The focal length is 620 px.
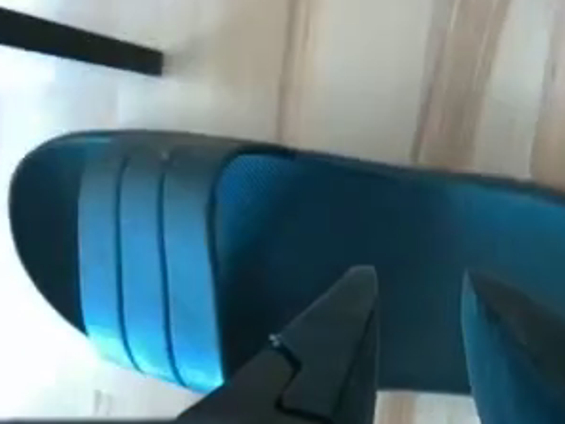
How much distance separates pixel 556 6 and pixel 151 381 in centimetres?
24.2

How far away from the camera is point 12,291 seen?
1.068ft

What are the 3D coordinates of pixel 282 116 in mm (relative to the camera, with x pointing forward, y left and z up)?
(265, -1, 41)

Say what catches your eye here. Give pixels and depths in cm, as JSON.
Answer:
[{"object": "black slide", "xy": [303, 267], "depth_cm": 23.4}]

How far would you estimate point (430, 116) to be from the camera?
0.794 feet

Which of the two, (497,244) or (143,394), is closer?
(497,244)

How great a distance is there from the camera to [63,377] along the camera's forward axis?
1.050 feet

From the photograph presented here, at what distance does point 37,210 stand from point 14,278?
0.071m

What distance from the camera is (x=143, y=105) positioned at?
0.288m

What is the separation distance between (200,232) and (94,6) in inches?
5.79

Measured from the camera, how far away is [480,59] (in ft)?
0.763

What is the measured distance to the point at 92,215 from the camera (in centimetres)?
22.4

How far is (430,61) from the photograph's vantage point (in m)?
0.240

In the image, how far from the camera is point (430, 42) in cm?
23.9

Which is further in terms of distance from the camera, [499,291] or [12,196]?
[12,196]

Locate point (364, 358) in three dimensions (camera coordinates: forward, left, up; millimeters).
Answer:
(78, -11, -19)

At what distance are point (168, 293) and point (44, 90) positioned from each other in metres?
0.148

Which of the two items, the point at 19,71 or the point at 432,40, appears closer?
the point at 432,40
